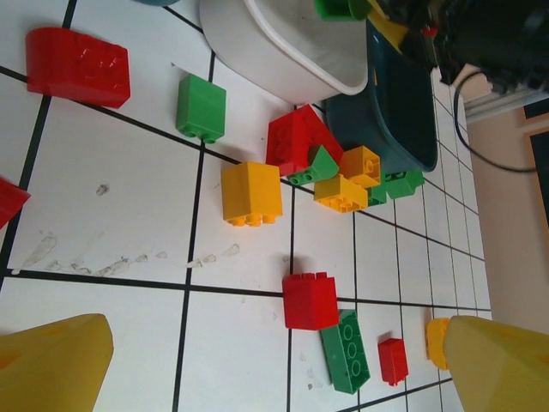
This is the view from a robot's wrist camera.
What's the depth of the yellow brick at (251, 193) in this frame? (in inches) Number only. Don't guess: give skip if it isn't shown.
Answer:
9.3
